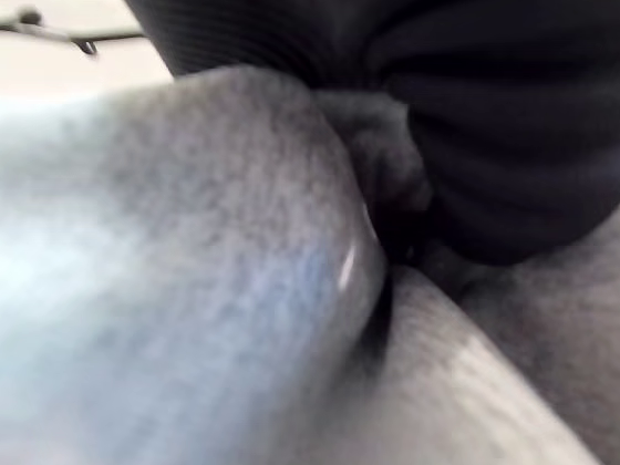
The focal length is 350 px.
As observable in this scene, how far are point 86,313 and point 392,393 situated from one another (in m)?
0.052

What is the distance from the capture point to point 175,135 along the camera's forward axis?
0.061m

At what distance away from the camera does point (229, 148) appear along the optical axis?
6.2 cm

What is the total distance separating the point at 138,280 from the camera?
5.3cm

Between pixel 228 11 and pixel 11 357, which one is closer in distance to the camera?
pixel 11 357

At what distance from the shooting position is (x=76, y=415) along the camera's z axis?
1.81 inches

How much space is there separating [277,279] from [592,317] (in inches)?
2.75

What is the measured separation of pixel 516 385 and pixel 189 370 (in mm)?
57

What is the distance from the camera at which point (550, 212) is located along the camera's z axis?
0.237ft

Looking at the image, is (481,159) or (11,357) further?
(481,159)

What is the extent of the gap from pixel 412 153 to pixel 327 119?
0.83 inches

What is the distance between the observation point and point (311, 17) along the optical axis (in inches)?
2.51

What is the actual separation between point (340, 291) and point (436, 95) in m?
0.039

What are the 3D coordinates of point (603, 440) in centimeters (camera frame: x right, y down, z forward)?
(6.0, 4.2, 6.7)

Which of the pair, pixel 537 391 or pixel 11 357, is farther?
pixel 537 391

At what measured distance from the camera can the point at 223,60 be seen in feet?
0.251

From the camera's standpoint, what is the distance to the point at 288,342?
59mm

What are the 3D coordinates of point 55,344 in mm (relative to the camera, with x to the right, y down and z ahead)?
(-34, 15, 47)

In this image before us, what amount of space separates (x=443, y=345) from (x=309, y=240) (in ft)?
0.109

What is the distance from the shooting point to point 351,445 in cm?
6.0

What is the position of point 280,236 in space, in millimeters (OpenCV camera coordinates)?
(-5, 1, 62)
